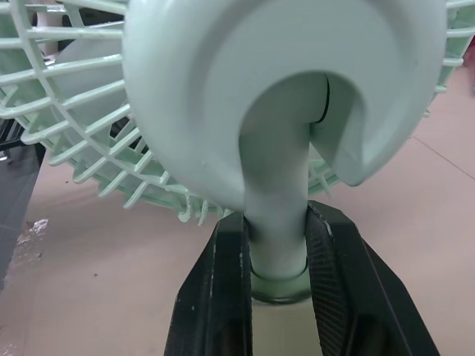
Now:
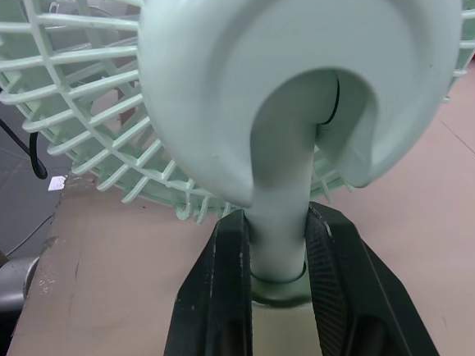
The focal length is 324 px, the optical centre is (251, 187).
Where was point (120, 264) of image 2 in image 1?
[70, 349]
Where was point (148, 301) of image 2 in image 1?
out of view
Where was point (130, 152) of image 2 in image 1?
moved
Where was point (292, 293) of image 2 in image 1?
moved
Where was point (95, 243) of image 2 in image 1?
[42, 329]
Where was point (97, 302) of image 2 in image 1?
out of view
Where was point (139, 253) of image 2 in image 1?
[92, 332]
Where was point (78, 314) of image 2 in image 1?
out of view
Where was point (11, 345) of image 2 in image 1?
out of view
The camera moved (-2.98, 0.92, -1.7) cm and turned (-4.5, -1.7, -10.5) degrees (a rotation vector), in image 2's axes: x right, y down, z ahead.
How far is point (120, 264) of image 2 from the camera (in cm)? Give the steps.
Same point in image 1: (70, 349)
Lens distortion: small
With the camera's turn undone = (70, 349) rotated by (4.5, 1.7, 10.5) degrees = (65, 283)
Shift in x = 65 − 120 = -55 px
Pixels from centre = 65 − 251 = -186 px
Depth = (focal length × move right − pixels from centre × move ahead) ÷ shift = (324 × (-2.98) − (-186) × (-1.7)) ÷ (-55) = (-965.52 − 316.2) ÷ (-55) = -1281.72 ÷ (-55) = 23.3 cm
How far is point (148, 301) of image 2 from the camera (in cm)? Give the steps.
Same point in image 1: out of view, so can't triangulate
Estimated depth ≈ 20.6 cm
